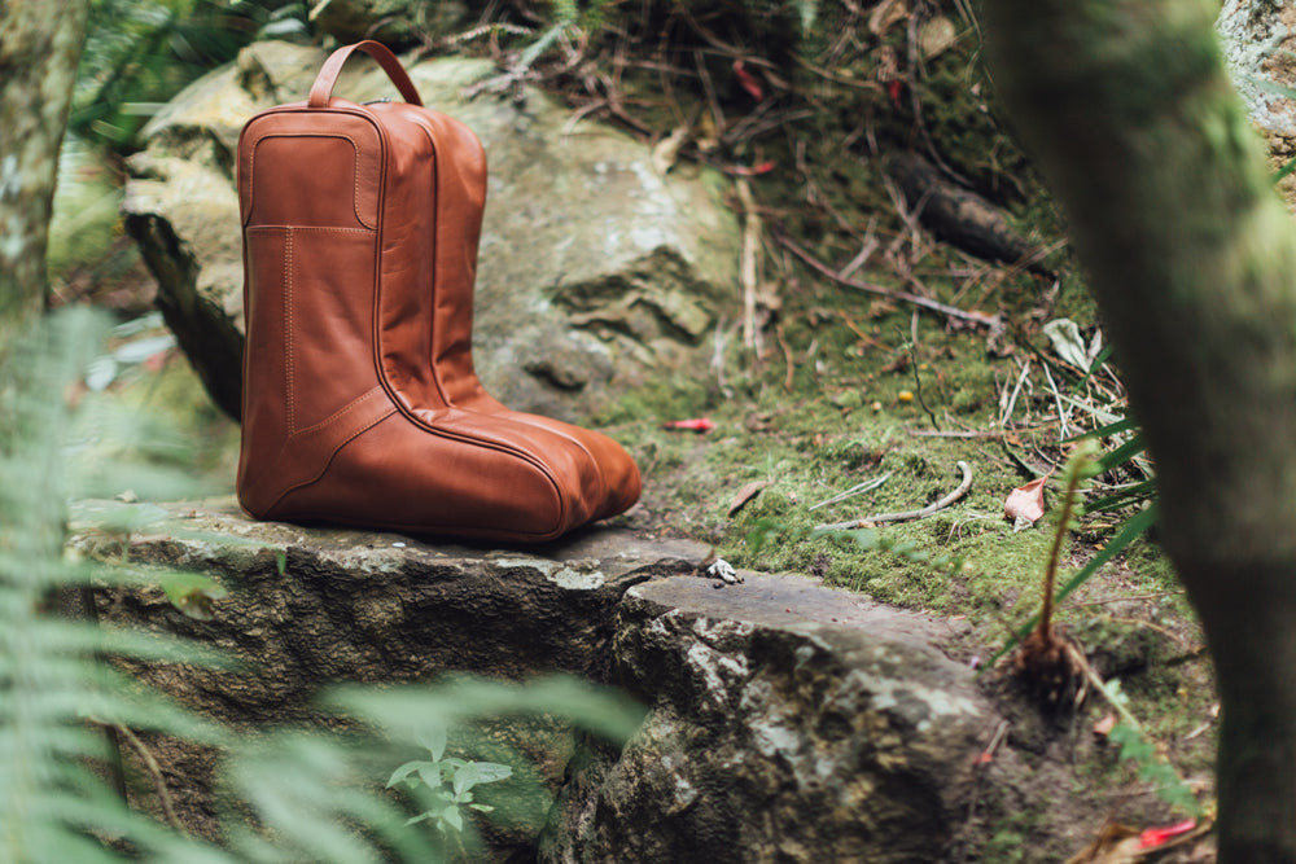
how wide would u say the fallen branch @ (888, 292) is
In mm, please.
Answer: 11mm
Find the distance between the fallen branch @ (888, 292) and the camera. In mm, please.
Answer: 1439mm
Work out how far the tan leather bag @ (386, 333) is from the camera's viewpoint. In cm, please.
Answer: 103cm
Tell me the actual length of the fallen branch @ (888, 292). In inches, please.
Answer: 12in
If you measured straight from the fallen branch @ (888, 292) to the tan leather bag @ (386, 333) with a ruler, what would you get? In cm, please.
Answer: 72cm
